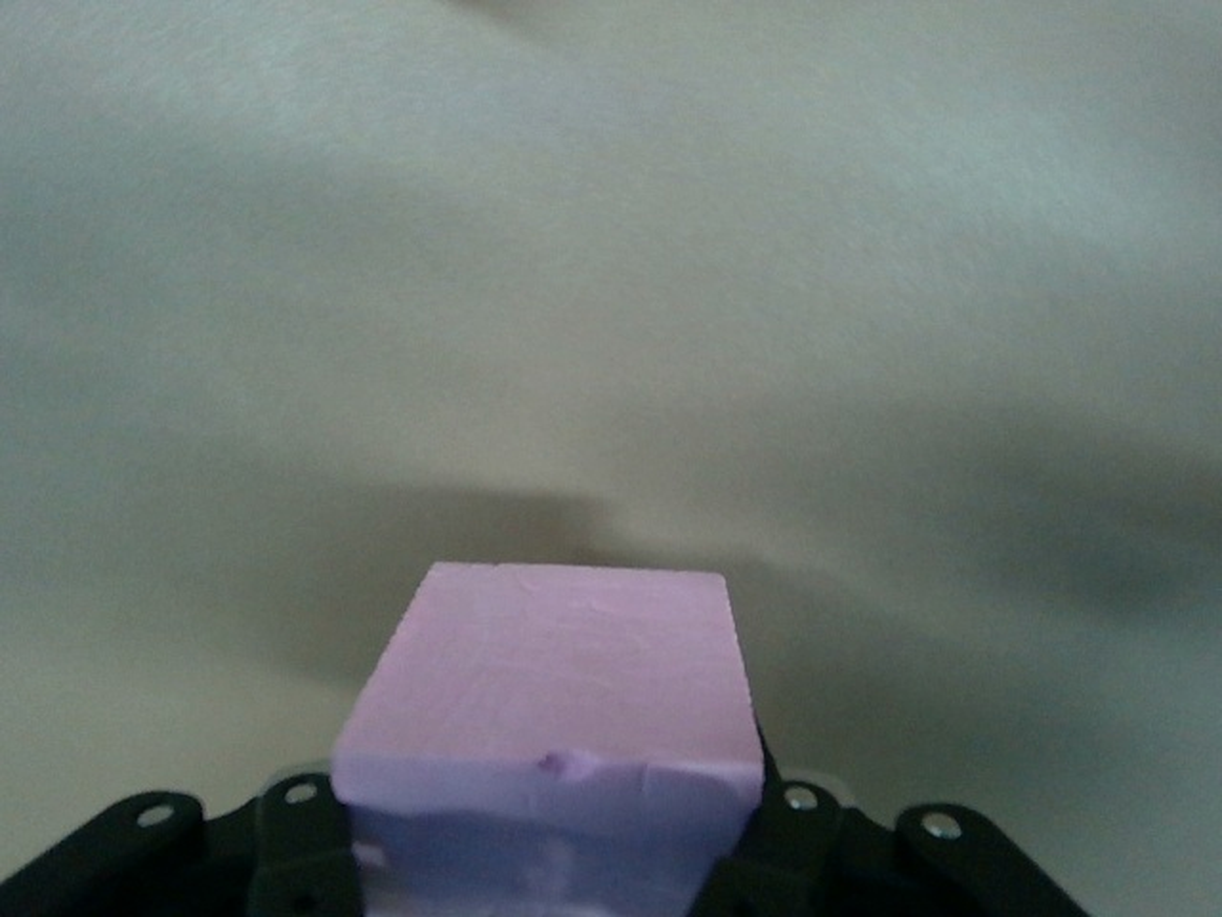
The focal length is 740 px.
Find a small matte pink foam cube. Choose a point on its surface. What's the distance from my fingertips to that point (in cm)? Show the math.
Where the fingertips would meet: at (570, 746), depth ≈ 16.4 cm
Small matte pink foam cube: at (566, 698), depth ≈ 11.6 cm
Ahead = object depth - fingertip depth = 11.6 - 16.4 = -4.8 cm
Right of the fingertips ≈ 0.2 cm
Down from the fingertips ≈ -2.6 cm
Total distance = √(ahead² + right² + down²) = √((-4.8)² + 0.2² + (-2.6)²) = 5.5 cm
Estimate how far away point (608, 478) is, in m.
0.21
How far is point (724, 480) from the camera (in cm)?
20.9
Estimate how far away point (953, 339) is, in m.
0.20
